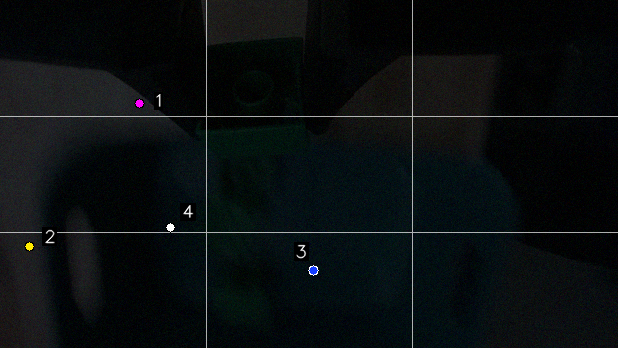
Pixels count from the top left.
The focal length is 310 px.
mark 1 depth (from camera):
19.3 cm
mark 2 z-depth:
21.2 cm
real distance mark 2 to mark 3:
19.5 cm
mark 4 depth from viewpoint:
21.1 cm
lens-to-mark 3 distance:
22.7 cm
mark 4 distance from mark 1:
8.2 cm
